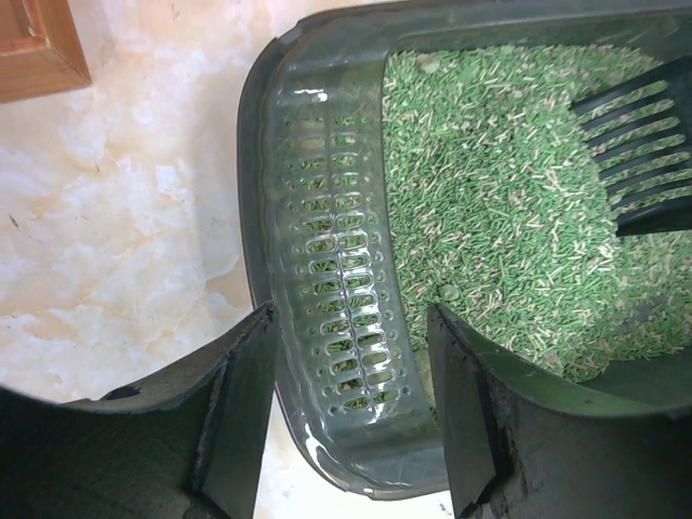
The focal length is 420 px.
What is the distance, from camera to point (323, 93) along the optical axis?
0.204 metres

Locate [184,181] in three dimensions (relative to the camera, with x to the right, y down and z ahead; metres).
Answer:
(-0.105, -0.049, 0.263)

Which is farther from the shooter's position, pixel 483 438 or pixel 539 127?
pixel 539 127

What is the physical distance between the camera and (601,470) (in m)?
0.052

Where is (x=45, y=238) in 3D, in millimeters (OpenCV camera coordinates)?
(-183, -13, 250)

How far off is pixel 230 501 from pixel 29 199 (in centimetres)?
24.5

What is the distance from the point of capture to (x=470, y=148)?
0.263 m

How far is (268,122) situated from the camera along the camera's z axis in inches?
7.92

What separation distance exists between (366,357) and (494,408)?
5.27 inches

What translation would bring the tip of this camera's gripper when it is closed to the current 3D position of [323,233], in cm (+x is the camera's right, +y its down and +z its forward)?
(-1.4, -3.2, 5.8)

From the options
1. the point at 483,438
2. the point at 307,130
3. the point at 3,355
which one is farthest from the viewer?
the point at 3,355

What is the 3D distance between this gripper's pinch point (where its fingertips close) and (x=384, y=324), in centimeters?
6.9

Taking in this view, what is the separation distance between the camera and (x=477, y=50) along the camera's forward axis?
0.263 meters

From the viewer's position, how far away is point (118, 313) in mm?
257

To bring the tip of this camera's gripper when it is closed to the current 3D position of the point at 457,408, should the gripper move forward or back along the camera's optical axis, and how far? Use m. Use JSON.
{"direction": "back", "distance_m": 0.042}

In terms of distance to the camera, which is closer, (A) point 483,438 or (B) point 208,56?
(A) point 483,438

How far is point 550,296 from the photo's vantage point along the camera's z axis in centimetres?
27.3

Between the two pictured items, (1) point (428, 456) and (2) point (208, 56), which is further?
(2) point (208, 56)

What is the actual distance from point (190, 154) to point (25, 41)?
0.303 ft

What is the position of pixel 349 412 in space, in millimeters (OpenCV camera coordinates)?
(-1, 75, 207)

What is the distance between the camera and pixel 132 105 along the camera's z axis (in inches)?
10.15

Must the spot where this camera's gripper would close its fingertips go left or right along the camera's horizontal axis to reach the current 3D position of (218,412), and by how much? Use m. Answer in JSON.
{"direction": "left", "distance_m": 0.027}

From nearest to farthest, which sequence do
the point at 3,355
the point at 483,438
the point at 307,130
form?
the point at 483,438, the point at 307,130, the point at 3,355

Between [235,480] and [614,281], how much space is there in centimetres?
29.0

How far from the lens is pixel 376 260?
0.703 feet

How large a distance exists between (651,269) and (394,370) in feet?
0.759

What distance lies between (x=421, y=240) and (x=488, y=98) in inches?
3.83
